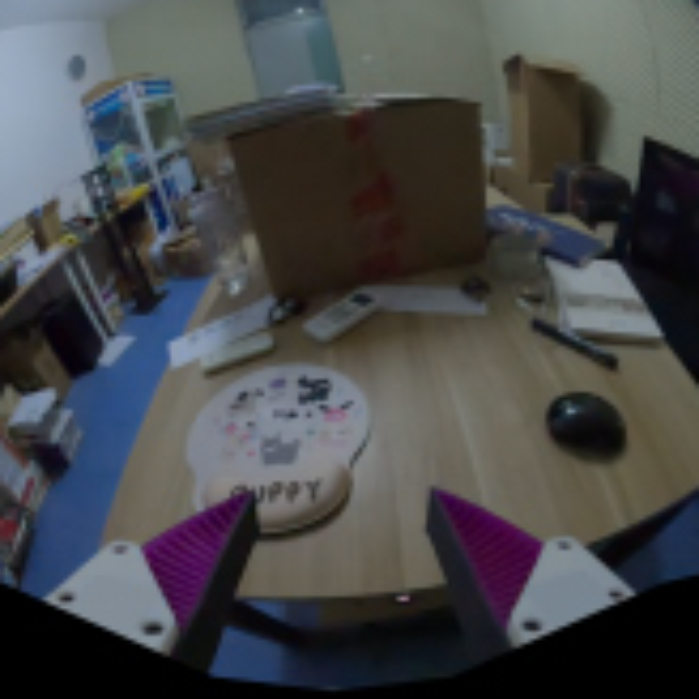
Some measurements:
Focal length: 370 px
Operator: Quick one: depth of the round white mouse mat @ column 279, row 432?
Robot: It's roughly 43.0 cm from the lens.
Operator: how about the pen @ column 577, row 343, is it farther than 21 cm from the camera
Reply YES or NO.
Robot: YES.
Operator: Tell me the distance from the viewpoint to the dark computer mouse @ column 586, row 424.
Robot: The camera is 33.0 cm from the dark computer mouse @ column 586, row 424.
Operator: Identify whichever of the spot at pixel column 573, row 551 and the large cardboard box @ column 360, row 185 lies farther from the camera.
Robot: The large cardboard box @ column 360, row 185 is the farther one.
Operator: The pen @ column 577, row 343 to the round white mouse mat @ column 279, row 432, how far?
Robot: About 41.7 cm, straight-line.
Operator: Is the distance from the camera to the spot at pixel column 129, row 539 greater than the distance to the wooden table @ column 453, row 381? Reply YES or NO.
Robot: NO.
